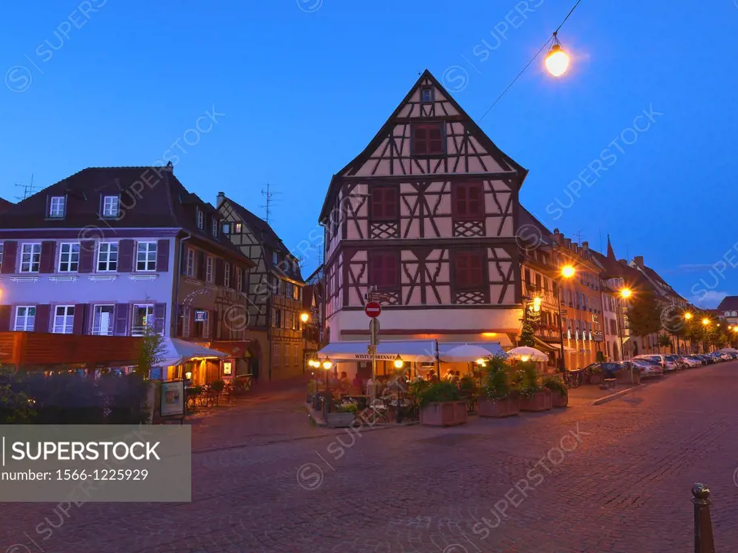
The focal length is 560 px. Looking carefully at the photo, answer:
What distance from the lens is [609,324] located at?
57.3 meters

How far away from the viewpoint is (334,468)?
32.2 feet

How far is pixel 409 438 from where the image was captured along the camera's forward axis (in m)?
13.3

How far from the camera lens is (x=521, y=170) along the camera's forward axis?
1129 inches

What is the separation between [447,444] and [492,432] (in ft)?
7.40

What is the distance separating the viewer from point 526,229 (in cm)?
3797

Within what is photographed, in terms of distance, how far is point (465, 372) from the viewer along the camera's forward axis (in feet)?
91.1

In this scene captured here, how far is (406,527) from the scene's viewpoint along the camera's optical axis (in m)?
6.48

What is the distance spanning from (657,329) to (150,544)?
195 feet

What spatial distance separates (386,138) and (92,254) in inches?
596

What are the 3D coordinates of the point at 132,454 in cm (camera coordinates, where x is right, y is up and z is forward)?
(-505, -379, 1196)

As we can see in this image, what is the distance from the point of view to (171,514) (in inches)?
283

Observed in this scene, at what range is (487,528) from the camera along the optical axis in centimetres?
643

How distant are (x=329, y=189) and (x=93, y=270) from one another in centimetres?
1234

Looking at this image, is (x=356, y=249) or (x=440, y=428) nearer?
(x=440, y=428)

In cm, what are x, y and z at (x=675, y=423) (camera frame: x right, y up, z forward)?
(829, -397, 1511)

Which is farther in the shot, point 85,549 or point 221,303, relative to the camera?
point 221,303

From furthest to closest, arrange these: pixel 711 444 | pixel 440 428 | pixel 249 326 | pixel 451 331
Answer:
pixel 249 326 → pixel 451 331 → pixel 440 428 → pixel 711 444

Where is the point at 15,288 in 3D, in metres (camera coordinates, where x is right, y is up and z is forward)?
(-16.19, -0.54, 25.71)

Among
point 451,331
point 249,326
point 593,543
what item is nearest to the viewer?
point 593,543

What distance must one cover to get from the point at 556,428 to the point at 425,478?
22.8ft

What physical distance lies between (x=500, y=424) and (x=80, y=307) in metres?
19.6

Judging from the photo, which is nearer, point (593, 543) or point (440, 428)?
point (593, 543)
